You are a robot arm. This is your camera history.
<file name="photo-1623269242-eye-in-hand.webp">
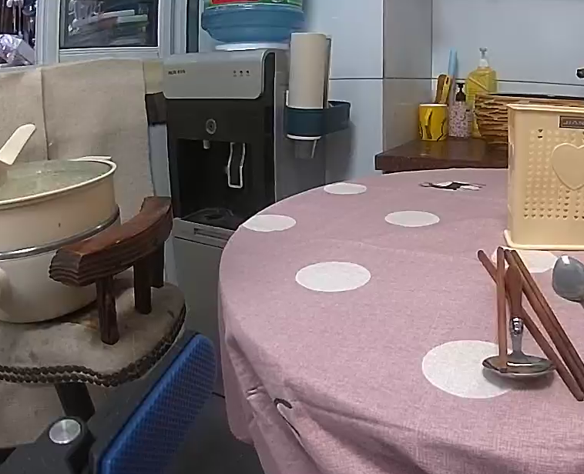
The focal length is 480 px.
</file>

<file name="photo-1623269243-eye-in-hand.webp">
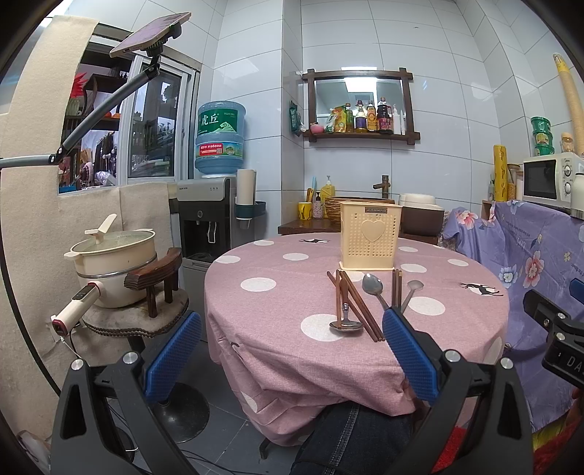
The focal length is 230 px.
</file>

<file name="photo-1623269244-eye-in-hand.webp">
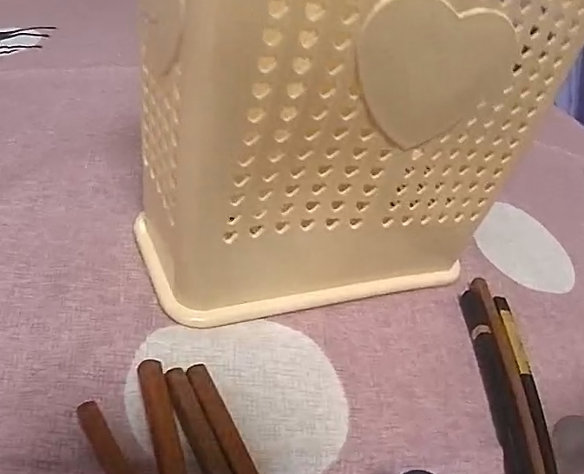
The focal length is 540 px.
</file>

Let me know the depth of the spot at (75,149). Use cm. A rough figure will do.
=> 24
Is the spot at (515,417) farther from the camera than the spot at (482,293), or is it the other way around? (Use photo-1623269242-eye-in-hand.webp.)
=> spot at (482,293)
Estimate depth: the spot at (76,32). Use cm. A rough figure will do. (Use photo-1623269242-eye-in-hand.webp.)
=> 96
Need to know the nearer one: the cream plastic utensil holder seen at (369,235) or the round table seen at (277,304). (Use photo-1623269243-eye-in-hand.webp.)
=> round table
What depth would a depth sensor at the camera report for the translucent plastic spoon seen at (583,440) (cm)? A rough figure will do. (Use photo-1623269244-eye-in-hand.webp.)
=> 18
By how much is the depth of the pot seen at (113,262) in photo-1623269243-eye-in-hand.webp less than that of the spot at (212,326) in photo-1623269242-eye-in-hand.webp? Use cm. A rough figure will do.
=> 83
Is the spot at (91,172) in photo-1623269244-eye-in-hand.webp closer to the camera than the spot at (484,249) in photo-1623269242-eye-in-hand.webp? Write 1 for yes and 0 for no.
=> 1
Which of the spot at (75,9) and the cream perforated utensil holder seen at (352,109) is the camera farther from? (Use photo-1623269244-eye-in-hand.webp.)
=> spot at (75,9)
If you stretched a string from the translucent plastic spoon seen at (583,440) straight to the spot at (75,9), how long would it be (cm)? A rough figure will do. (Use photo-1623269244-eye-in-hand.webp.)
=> 46
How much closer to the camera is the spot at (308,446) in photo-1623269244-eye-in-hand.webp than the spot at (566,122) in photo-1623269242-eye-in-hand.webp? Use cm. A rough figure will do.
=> 25
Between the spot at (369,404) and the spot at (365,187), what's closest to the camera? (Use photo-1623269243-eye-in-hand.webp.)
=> spot at (369,404)
